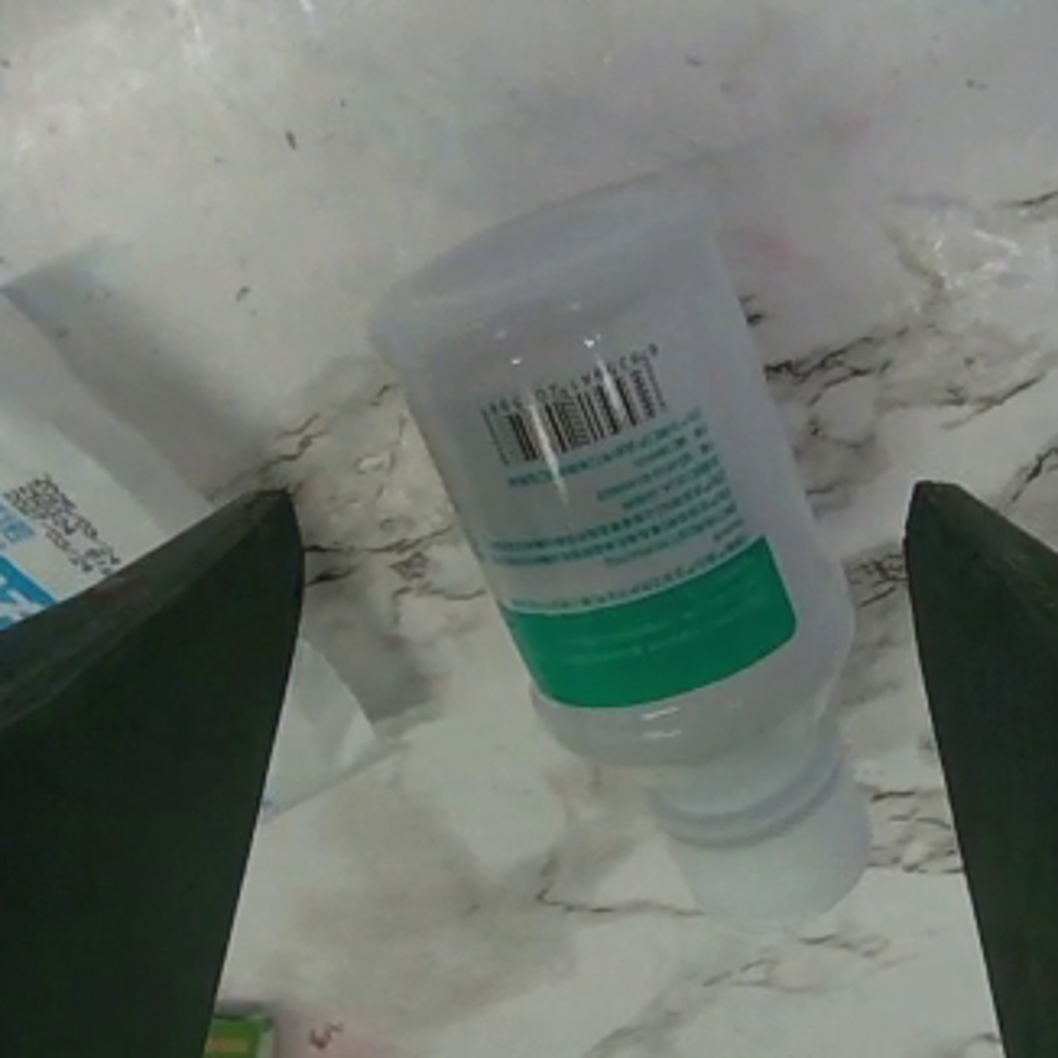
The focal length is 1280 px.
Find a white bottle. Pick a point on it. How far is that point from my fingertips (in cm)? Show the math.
Where the fingertips would meet: pixel (599, 519), depth: about 14.9 cm
White bottle: pixel (572, 352), depth: about 14.3 cm
Forward = object depth - fingertip depth = 14.3 - 14.9 = -0.6 cm
Right of the fingertips: about -0.3 cm
Down from the fingertips: about -2.0 cm
Distance = sqrt(forward^2 + right^2 + down^2) = sqrt((-0.6)^2 + (-0.3)^2 + (-2.0)^2) = 2.1 cm
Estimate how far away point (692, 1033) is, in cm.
22.8
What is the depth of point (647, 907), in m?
0.219
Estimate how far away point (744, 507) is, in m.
0.153
